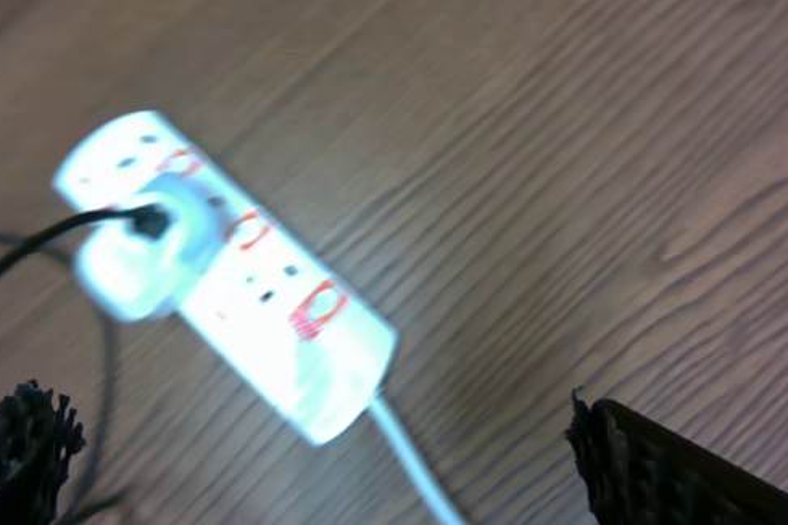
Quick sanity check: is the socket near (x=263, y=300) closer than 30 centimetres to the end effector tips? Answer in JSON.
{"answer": true}

